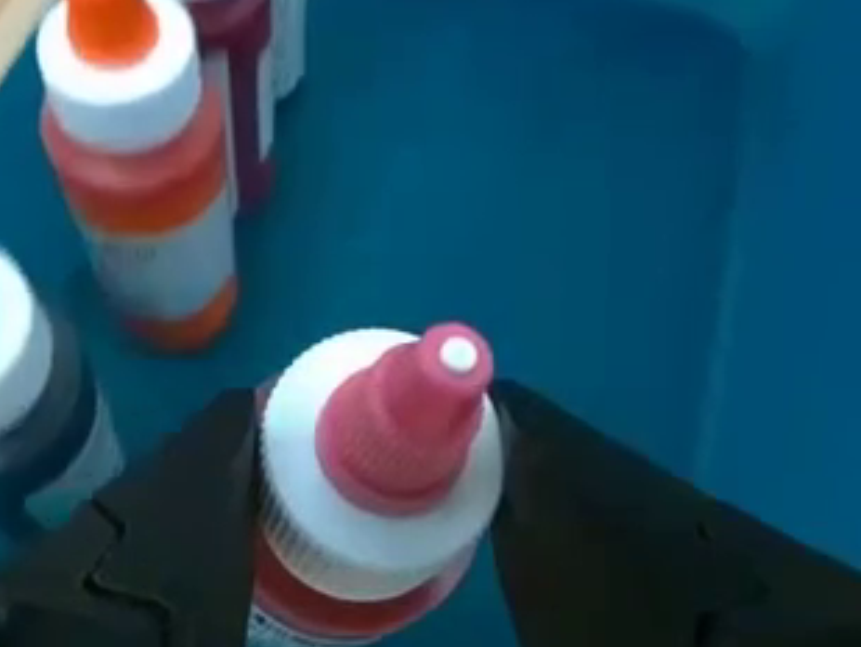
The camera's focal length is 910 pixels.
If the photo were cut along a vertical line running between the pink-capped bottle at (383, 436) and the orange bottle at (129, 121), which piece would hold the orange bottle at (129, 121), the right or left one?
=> left
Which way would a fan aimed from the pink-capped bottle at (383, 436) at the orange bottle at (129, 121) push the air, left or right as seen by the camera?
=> left
